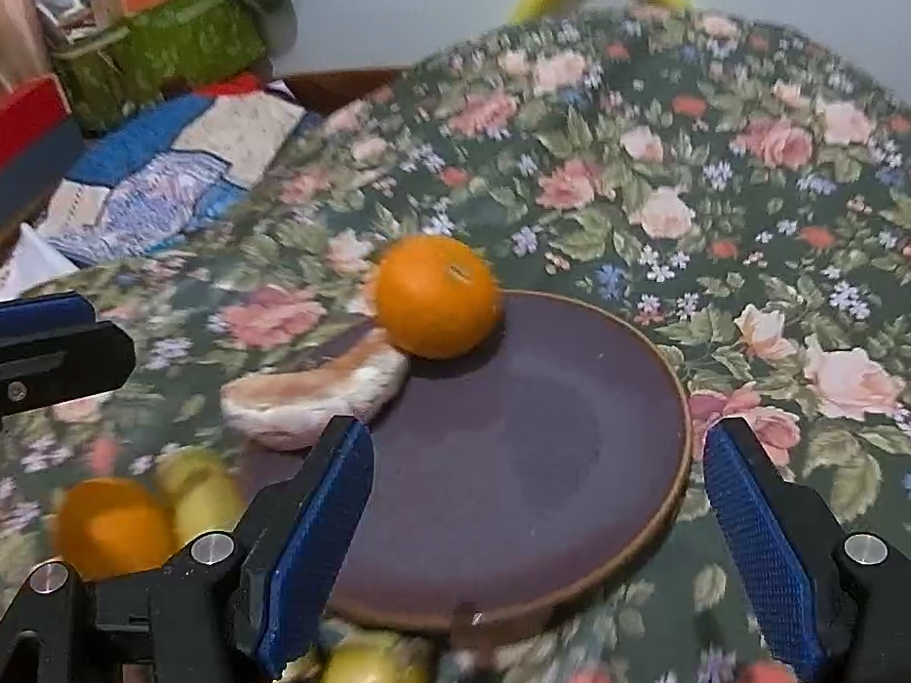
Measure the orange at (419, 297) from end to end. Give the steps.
True size ≈ 6.2 cm
Edge pixels: (373, 297), (500, 297)
Apparent size = 500 - 373 = 127 px
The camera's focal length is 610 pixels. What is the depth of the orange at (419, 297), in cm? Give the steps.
Depth = focal length * true size / apparent size = 610 * 6.2 / 127 = 29.8 cm
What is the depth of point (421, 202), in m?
0.421
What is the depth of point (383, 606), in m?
0.180
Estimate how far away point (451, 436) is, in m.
0.264
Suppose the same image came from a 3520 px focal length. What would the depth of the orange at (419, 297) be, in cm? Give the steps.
Depth = focal length * true size / apparent size = 3520 * 6.2 / 127 = 171.8 cm
